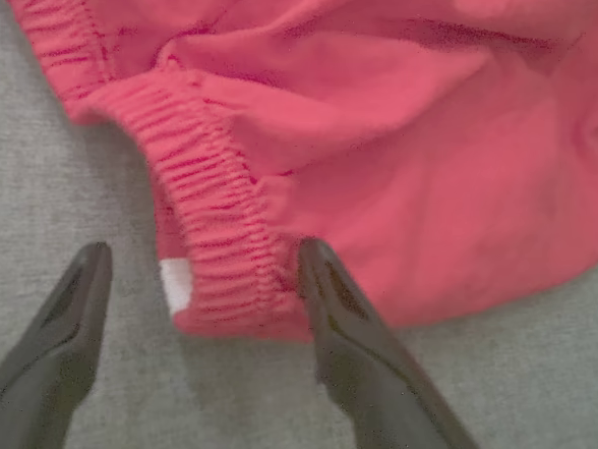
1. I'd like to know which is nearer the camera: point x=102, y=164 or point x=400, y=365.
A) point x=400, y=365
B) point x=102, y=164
A) point x=400, y=365
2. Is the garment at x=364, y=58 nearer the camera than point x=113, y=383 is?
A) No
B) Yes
A) No
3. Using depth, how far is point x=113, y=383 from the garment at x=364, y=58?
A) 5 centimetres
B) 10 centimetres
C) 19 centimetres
B) 10 centimetres
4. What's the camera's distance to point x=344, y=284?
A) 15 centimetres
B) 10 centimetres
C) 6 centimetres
B) 10 centimetres
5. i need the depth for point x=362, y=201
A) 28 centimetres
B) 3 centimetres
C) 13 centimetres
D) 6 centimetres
C) 13 centimetres
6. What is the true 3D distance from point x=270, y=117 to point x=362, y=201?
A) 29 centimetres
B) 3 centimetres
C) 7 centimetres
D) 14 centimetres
B) 3 centimetres
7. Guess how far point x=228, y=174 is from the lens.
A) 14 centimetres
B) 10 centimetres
B) 10 centimetres
